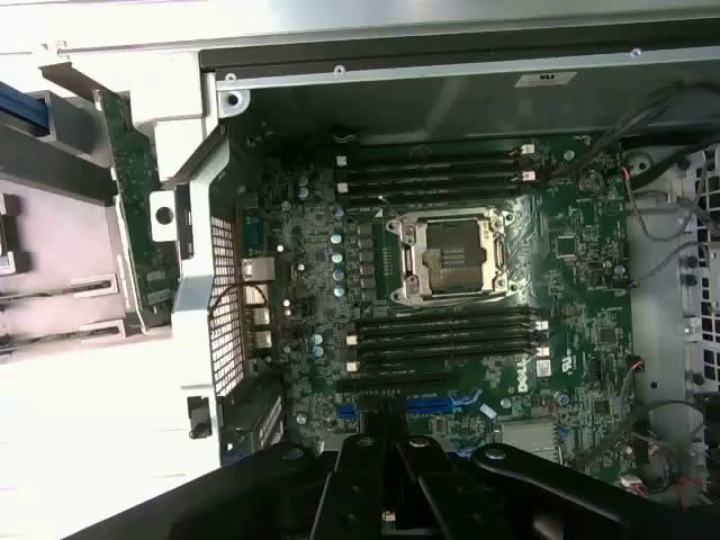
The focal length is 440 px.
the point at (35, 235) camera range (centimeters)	36.0
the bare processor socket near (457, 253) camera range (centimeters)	35.2
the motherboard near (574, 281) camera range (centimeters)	35.7
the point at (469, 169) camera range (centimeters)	35.1
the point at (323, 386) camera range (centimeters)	35.7
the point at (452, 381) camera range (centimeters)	35.7
